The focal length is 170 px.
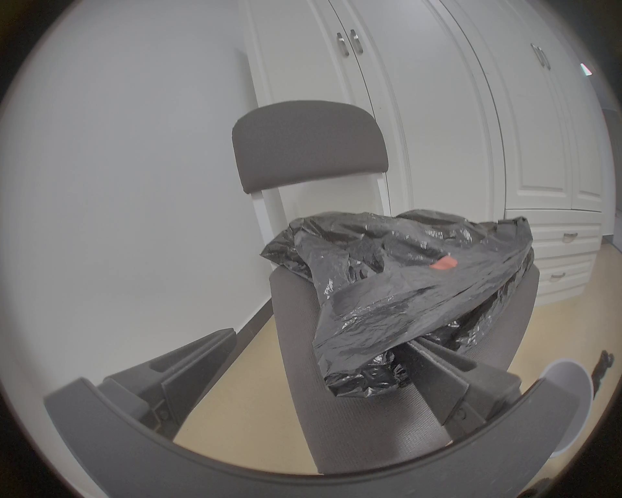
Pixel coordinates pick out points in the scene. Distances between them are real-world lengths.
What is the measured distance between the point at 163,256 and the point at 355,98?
0.754 meters

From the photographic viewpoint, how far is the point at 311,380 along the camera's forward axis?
11.6 centimetres

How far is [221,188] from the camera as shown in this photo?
0.621 m

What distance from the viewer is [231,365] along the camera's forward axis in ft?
1.920

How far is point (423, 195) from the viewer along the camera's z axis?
44.3cm

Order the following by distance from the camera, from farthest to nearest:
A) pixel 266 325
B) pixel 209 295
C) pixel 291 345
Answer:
pixel 266 325
pixel 209 295
pixel 291 345

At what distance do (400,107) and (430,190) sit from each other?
26.5 cm

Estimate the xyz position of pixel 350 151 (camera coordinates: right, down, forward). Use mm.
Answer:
(98, -242, 370)

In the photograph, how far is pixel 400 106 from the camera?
35.8cm

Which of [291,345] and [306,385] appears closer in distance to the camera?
[306,385]

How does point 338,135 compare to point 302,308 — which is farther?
point 338,135

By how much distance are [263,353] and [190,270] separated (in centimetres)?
44.9

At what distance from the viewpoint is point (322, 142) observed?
0.345m

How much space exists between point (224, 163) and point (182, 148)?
21.7 cm

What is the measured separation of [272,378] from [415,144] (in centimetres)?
91.0

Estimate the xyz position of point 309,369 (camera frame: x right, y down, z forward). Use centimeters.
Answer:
(-0.1, 10.3, 12.7)

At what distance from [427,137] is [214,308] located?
0.921 meters

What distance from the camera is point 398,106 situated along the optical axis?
1.181 feet

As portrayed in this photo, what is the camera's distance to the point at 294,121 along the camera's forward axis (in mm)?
319

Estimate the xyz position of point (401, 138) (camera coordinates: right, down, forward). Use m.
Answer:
(0.270, -0.327, 0.402)

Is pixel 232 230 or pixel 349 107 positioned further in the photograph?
pixel 232 230

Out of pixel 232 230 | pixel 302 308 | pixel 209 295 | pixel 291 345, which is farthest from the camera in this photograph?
pixel 232 230

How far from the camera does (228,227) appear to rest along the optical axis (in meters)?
0.659
